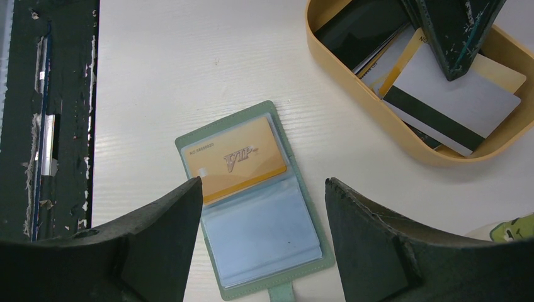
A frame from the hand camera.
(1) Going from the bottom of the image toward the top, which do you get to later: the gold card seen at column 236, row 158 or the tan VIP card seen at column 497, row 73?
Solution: the tan VIP card
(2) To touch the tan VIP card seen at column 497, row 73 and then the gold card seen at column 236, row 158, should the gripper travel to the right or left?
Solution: left
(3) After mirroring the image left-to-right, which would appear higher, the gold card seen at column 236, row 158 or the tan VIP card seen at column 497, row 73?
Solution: the tan VIP card
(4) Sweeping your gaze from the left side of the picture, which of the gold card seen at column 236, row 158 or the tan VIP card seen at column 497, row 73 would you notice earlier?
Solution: the gold card
